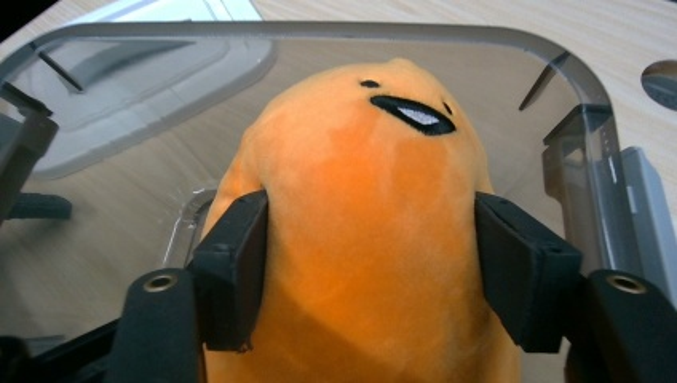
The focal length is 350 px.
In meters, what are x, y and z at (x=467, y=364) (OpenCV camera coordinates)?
(0.033, 0.045, 0.088)

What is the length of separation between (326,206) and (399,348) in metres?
0.039

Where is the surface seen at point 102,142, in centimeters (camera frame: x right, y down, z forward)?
(-19.6, -4.0, 28.8)

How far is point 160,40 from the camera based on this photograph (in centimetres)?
14.8

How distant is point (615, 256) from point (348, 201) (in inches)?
3.09

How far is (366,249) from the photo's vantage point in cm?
8.5

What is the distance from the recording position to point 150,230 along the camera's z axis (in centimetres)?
25.3

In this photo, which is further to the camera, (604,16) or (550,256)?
(604,16)

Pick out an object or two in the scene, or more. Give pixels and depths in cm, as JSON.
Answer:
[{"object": "plush toy", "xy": [360, 198], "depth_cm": 8.7}]

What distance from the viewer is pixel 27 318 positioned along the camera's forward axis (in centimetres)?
23.7

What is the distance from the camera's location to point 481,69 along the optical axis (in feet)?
0.430

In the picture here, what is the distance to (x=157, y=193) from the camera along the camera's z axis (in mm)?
265

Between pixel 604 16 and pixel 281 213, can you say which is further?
pixel 604 16

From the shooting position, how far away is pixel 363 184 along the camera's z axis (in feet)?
0.287

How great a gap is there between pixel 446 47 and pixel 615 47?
245mm

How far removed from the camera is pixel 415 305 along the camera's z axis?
0.086 meters

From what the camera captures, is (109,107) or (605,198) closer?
(605,198)

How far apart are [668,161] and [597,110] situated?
189mm
